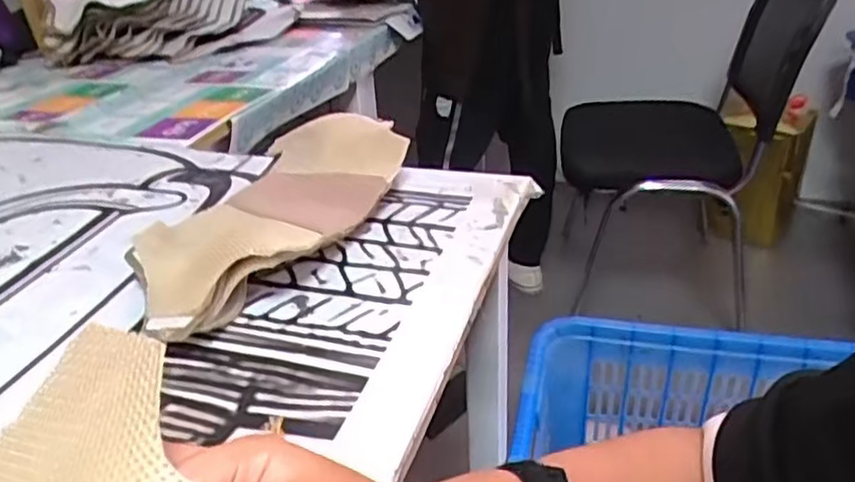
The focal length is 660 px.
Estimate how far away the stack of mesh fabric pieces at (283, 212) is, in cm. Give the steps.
Edge pixels: (144, 321), (409, 139)
Physical size ≈ 26.9 cm
Size in the image = sqrt((409 - 144)^2 + (321 - 139)^2) = 321 px
Depth = focal length * physical size / size in the image = 660 * 26.9 / 321 = 55.3 cm
